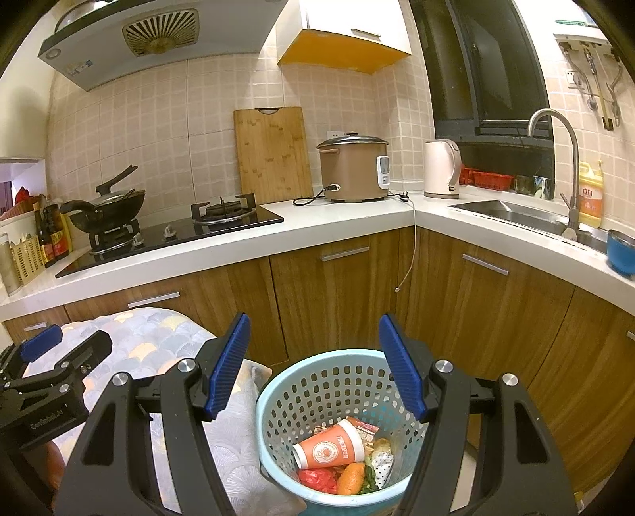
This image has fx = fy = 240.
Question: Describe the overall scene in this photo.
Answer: This is a kitchen with wood-grain cabinets, a white countertop, a gas stove and a sink. In front of the cabinets, a light blue basket holds a paper cup and some food items. Black gripper arms with blue tips reach in from the bottom of the view.

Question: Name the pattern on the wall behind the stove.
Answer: Grid of square tiles

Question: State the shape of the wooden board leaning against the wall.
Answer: The wooden board is rectangular.

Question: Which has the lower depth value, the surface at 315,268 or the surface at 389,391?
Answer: The surface at 389,391.

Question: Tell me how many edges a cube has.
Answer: A cube has 12 edges.

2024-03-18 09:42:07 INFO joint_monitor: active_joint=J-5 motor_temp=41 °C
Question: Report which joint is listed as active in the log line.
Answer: The active joint is J-5.

